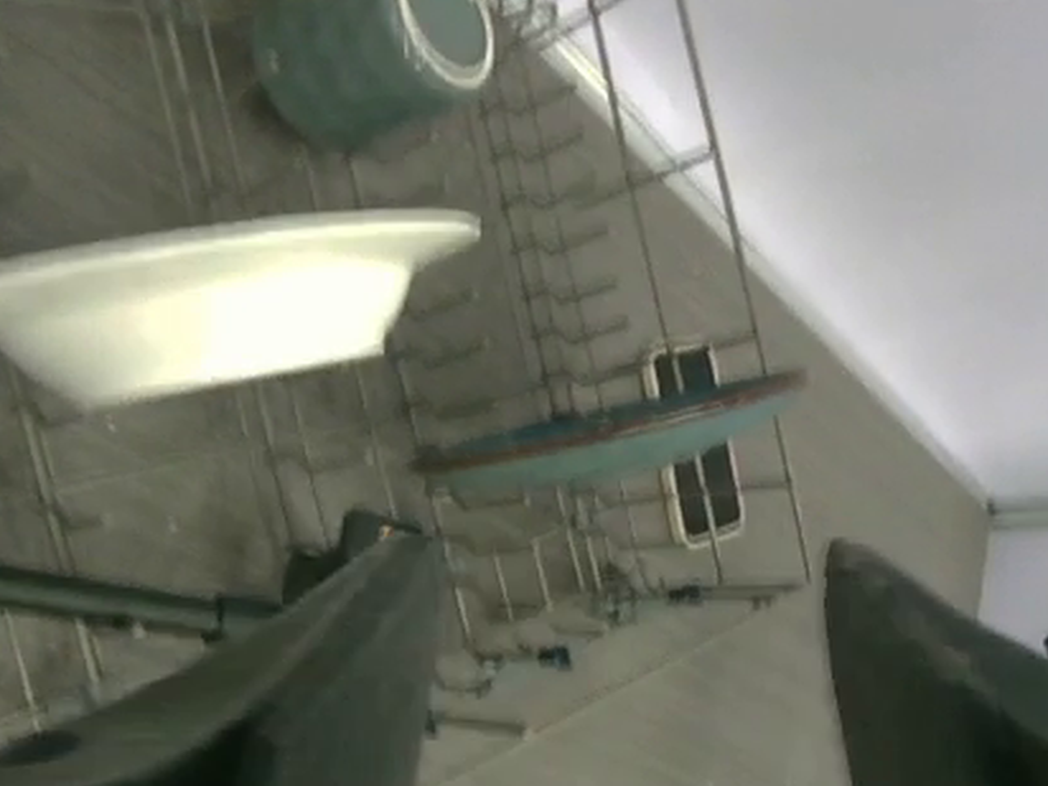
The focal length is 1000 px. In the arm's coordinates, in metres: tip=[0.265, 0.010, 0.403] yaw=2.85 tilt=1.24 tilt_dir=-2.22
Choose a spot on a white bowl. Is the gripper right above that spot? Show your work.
White bowl: pixel (136, 319)
Spot straight below the gripper: (32, 597)
Error right in the picture ≈ -0.001 m
Error up in the picture ≈ 0.084 m
Picture right, in the arm's axes = (cos(yaw), sin(yaw)) = (cos(2.85), sin(2.85)) = (-0.958, 0.287)
Picture up, in the arm's axes = (-sin(yaw), cos(yaw)) = (-0.287, -0.958)
Move = error right * picture right + error up * picture up = -0.001 * (-0.958, 0.287) + 0.084 * (-0.287, -0.958) = (-0.023, -0.081) m
Target = tip + move = (0.265, 0.010) + (-0.023, -0.081) = (0.242, -0.071) m
Distance to move = sqrt((-0.023)^2 + (-0.081)^2) = 0.084 m
Lined up (within 0.02 m)? 0.084 >= 0.02, so no
